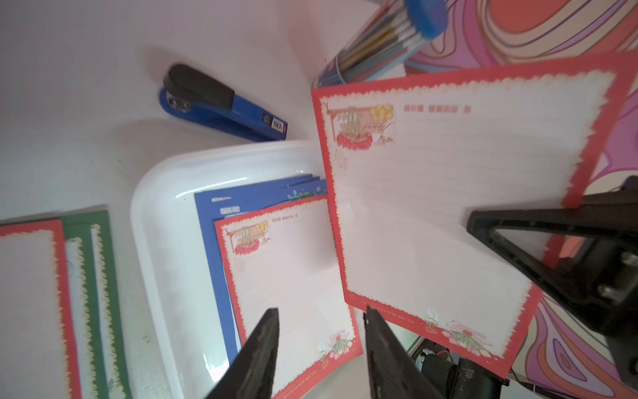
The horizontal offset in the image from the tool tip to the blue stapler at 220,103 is 11.3 centimeters to the left.
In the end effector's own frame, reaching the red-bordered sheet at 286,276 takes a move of 4.8 centimeters to the left, 15.2 centimeters down and 17.5 centimeters forward.
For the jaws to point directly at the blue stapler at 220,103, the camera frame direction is up.
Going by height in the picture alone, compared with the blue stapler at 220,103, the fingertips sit lower.
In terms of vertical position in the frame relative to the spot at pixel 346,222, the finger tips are further down.
